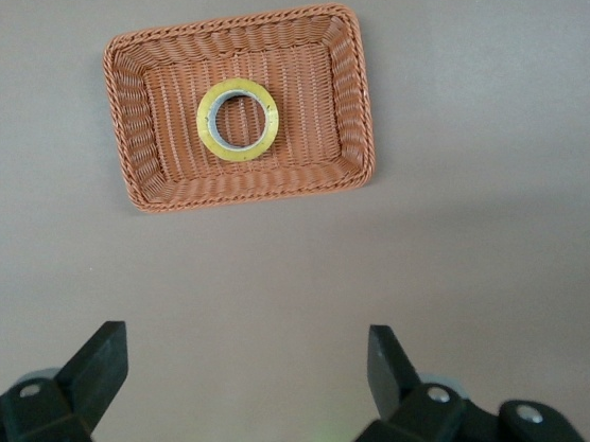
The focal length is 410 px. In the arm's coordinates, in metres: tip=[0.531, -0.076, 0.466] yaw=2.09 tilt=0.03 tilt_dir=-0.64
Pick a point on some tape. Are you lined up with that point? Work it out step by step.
Tape: pixel (226, 89)
Spot straight below the gripper: (277, 201)
Gap right in the image ≈ -0.065 m
Gap up in the image ≈ 0.162 m
Image right, in the arm's axes = (cos(yaw), sin(yaw)) = (cos(2.09), sin(2.09)) = (-0.496, 0.868)
Image up, in the arm's axes = (-sin(yaw), cos(yaw)) = (-0.868, -0.496)
Move = gap right × image right + gap up × image up = -0.065 × (-0.496, 0.868) + 0.162 × (-0.868, -0.496) = (-0.108, -0.137) m
Target = tip + move = (0.531, -0.076) + (-0.108, -0.137) = (0.423, -0.213) m
Length of the move = √((-0.108)² + (-0.137)²) = 0.174 m
Lined up (within 0.02 m)? 0.174 ≥ 0.02, so no
